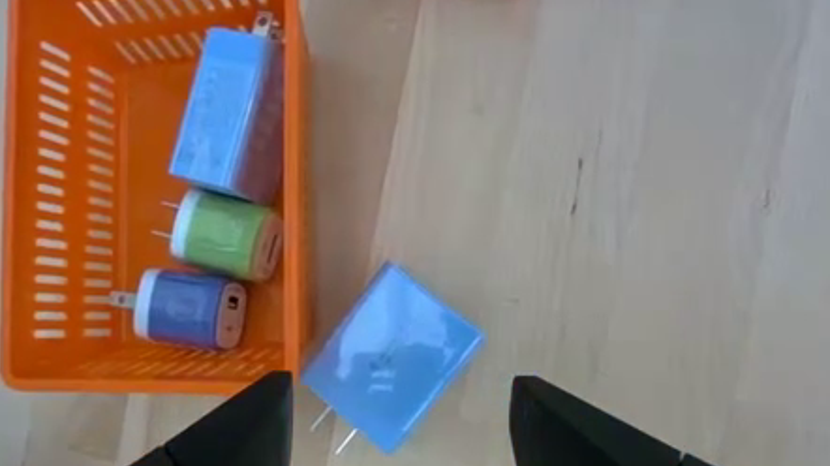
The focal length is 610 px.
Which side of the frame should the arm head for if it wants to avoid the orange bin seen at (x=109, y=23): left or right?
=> right
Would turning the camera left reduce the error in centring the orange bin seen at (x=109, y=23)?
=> yes
